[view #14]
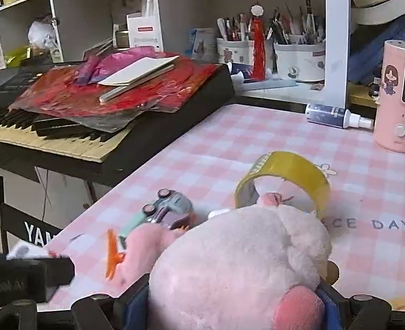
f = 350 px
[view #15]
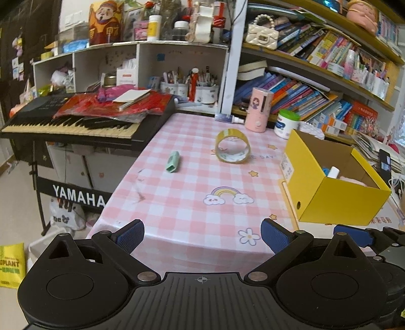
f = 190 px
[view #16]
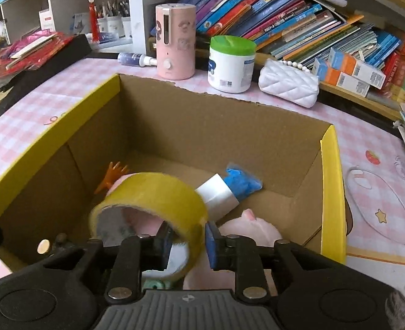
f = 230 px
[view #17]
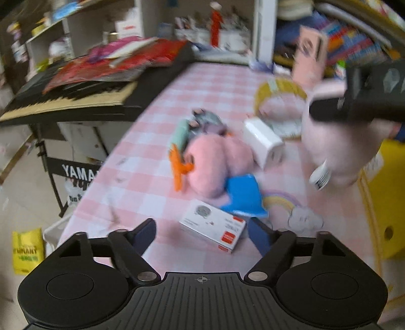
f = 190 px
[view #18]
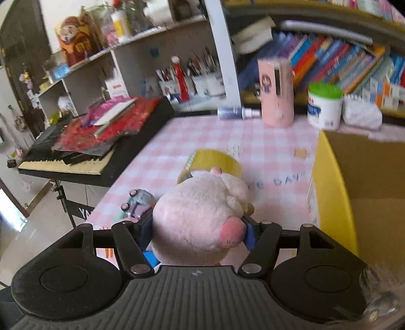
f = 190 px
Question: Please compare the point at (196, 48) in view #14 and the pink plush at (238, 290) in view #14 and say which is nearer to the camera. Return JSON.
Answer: {"answer": "pink plush at (238, 290) in view #14"}

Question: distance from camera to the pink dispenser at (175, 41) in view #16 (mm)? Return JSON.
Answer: {"answer_mm": 409}

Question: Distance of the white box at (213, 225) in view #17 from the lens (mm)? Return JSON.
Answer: {"answer_mm": 166}

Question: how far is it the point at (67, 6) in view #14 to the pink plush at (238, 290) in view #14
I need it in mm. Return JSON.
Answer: {"answer_mm": 1092}

